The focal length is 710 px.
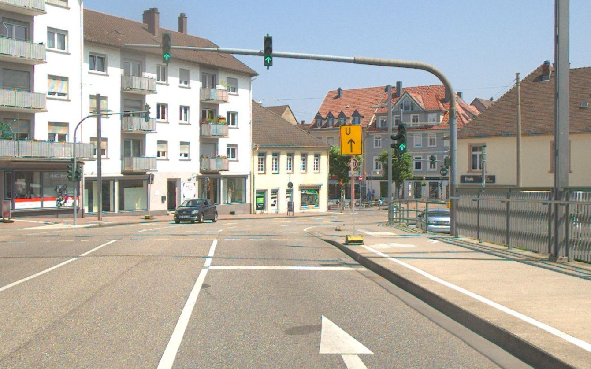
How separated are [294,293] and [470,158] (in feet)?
162

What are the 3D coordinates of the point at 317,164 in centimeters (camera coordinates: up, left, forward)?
(205, -231, 7542)

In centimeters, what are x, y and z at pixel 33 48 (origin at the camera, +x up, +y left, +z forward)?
(774, 1562, 4203)

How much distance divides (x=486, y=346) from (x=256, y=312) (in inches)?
114

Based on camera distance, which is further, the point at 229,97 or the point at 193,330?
the point at 229,97

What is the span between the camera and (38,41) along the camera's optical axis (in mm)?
43700

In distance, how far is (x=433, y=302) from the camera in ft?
32.0

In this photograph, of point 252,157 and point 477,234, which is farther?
point 252,157

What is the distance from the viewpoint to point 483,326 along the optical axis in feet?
25.9

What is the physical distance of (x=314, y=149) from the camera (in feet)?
244

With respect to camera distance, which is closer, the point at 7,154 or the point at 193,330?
the point at 193,330

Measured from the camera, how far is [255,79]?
65752 mm

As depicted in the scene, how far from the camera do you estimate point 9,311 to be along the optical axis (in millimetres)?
8891

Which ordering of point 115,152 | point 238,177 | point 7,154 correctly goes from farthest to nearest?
point 238,177, point 115,152, point 7,154

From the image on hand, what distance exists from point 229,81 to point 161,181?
41.3 ft

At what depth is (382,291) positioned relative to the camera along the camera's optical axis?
425 inches

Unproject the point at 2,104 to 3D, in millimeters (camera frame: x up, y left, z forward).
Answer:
(4363, 16704, 40145)

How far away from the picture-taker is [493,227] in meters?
16.7

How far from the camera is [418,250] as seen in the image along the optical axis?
15817 millimetres

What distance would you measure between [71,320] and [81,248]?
35.3ft

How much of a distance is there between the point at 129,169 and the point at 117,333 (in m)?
45.3

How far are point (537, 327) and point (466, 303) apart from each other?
1.58 metres

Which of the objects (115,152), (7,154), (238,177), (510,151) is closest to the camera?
(7,154)
